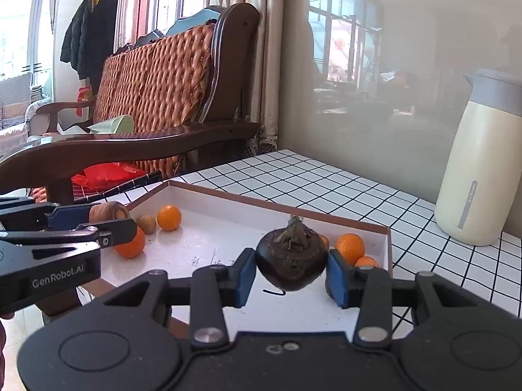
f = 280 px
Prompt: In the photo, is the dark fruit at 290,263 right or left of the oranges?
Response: Right.

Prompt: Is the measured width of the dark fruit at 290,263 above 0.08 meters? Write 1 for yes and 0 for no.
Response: 0

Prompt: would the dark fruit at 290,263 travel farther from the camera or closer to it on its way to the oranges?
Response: Farther.

